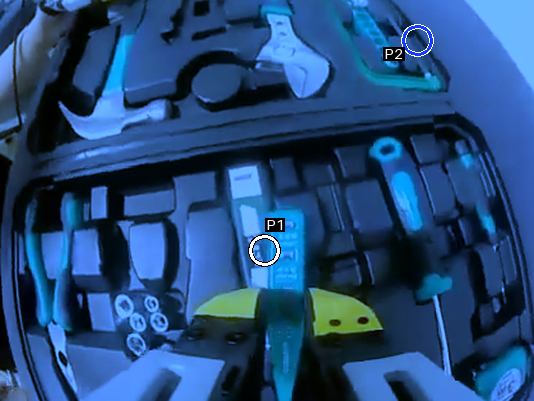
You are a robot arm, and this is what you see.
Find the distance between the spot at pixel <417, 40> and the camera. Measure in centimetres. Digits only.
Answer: 19.0
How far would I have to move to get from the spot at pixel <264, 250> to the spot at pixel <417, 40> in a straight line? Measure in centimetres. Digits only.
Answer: 22.9
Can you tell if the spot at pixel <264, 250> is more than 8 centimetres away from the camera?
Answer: Yes.
